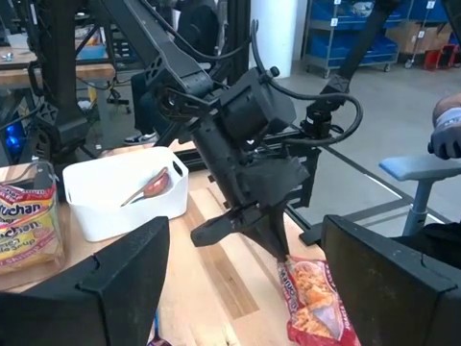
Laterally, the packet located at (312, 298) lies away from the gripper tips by 3.7 inches to the right.
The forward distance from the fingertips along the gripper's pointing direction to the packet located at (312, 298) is 7.7 inches.
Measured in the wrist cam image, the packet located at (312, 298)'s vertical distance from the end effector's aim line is 8.0 inches down.
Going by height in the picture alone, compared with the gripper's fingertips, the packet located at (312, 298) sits lower.
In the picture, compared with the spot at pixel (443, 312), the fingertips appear higher.
